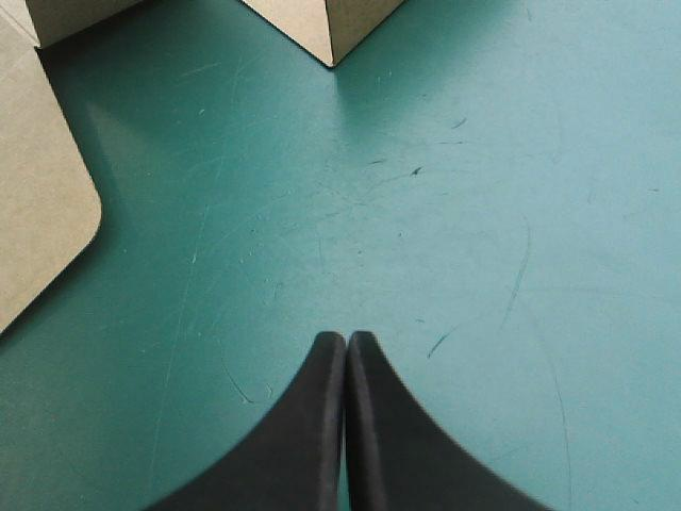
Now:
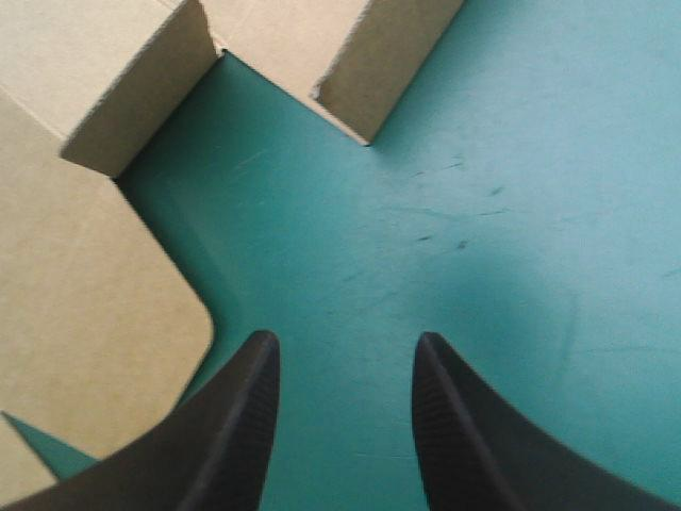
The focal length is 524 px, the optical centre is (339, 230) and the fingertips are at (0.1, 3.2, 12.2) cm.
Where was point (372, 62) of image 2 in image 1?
out of view
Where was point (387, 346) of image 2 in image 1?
[312, 272]
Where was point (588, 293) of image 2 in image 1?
[545, 228]
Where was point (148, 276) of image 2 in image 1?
[40, 155]
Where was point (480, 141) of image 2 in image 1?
[449, 76]
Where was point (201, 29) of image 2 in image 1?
out of view
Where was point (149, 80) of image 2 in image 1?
out of view
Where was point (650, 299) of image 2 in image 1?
[610, 239]
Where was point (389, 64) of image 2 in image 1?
out of view
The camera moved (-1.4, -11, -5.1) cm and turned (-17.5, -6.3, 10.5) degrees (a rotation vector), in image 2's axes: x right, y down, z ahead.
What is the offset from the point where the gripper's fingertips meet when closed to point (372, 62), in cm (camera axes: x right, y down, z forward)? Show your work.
Same point in image 1: out of view, so can't triangulate
Depth by eye ≈ 22.8 cm
Right of the camera = (x - centre x) · depth / focal length = (372 - 339) · 22.8 / 524 = 1.4 cm
Down from the camera = (y - centre y) · depth / focal length = (62 - 230) · 22.8 / 524 = -7.3 cm
From the fingertips = (right, down, depth) - fingertips = (1.4, -7.3, 22.8) - (0.1, 3.2, 12.2) = (1.3, -10.5, 10.6) cm
Between the fingers? no
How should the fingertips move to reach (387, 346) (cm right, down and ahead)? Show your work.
Same point in image 1: (312, 272)
Lens distortion: small
Corrected for the turn = (312, 272) rotated by (17.5, 6.3, -10.5) degrees = (363, 110)
Shift in y = 110 - 346 = -236 px
Pixels from centre = 110 - 230 = -120 px
Depth = (focal length · move down - pixels from centre · move ahead) / shift = (524 · (-11) - (-120) · (-5.1)) / (-236) = (-5764 - 612) / (-236) = -6376 / (-236) = 27.0 cm
Right of the camera = (x - centre x) · depth / focal length = (387 - 339) · 27.0 / 524 = 2.5 cm
Down from the camera = (y - centre y) · depth / focal length = (346 - 230) · 27.0 / 524 = 6.0 cm
From the fingertips = (right, down, depth) - fingertips = (2.5, 6.0, 27.0) - (0.1, 3.2, 12.2) = (2.4, 2.8, 14.8) cm
Between the fingers? no
